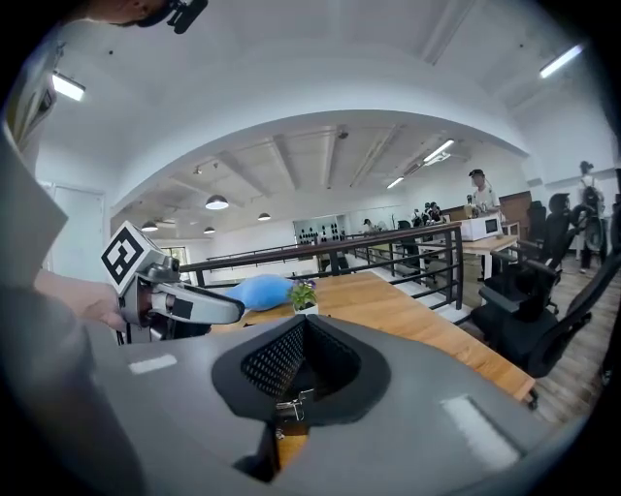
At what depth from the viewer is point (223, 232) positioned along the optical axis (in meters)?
5.86

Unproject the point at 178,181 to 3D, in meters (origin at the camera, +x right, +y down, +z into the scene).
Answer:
(-3.798, -1.827, 3.194)

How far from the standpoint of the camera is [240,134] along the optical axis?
1.12 meters

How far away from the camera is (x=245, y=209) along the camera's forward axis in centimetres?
582.3

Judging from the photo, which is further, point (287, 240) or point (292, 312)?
point (287, 240)

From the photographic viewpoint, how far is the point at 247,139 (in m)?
1.22

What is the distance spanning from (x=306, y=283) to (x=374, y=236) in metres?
0.85

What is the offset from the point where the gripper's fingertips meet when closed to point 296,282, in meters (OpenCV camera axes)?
(-0.039, 0.078, 0.391)

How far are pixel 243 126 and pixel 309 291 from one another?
1523mm

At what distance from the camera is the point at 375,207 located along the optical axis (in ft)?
18.70

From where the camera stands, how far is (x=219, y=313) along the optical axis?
0.14 meters

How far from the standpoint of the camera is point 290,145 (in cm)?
359.0

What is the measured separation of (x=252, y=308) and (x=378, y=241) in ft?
3.27

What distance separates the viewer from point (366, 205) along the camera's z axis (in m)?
5.73

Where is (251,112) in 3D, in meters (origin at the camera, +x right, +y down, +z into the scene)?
(-0.550, -1.257, 1.060)

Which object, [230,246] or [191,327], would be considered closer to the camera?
[191,327]

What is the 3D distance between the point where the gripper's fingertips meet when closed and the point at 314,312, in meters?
0.40

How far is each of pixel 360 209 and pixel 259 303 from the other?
233.36 inches

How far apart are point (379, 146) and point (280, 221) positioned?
4.31 m

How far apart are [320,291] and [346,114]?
1.52 meters

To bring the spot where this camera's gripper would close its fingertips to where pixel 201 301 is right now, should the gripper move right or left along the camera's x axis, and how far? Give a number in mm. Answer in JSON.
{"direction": "left", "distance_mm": 110}

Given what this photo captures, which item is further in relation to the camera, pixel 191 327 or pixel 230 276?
pixel 230 276

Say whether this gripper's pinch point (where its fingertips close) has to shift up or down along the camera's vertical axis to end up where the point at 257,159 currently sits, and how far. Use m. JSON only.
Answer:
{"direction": "up", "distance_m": 2.592}

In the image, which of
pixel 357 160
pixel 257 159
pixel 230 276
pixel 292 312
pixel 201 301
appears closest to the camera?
pixel 201 301

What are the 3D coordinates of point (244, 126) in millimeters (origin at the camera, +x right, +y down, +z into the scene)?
(-607, -1098, 1073)

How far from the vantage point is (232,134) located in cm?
109.3

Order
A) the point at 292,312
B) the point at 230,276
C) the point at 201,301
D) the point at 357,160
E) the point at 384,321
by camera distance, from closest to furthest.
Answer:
the point at 201,301, the point at 384,321, the point at 292,312, the point at 357,160, the point at 230,276
